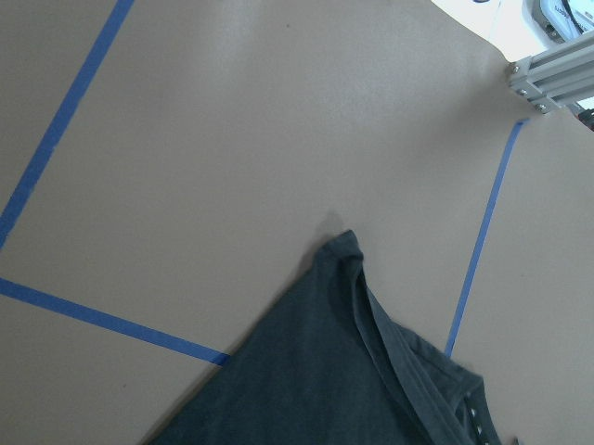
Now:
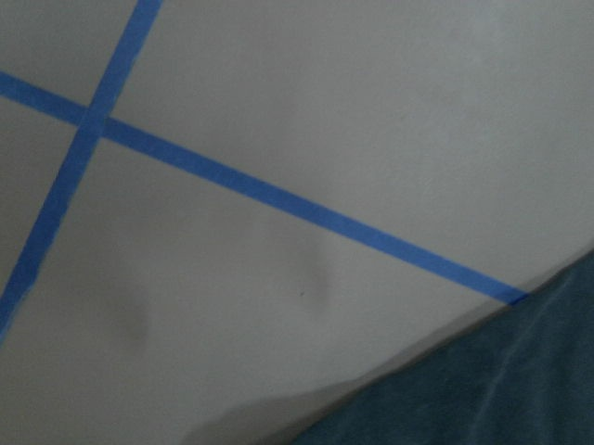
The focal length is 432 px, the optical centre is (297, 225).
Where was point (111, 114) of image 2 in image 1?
out of view
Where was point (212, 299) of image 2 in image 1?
[58, 394]
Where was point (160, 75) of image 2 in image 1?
[26, 245]
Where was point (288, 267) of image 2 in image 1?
[114, 368]
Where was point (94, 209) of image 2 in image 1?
out of view
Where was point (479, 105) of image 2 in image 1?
[255, 253]
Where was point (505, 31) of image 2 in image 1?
[276, 203]
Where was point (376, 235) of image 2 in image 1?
[179, 343]
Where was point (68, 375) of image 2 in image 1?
out of view
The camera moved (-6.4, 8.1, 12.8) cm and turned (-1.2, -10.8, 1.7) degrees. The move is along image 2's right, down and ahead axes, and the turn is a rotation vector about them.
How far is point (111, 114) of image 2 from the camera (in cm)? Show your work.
Same point in image 1: out of view, so can't triangulate
Depth ~ 19.3 cm
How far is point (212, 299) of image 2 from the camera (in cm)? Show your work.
Same point in image 1: (58, 394)
Lens distortion: small
Without the rotation = (58, 394) rotated by (1.2, 10.8, -1.7) degrees = (161, 376)
Parallax in y = 376 - 299 = 77 px
Pixels from centre = 376 - 225 = 151 px
Depth = (focal length * move down - pixels from centre * move ahead) / parallax = (432 * 8.1 - 151 * 12.8) / 77 = (3499.2 - 1932.8) / 77 = 1566.4 / 77 = 20.3 cm
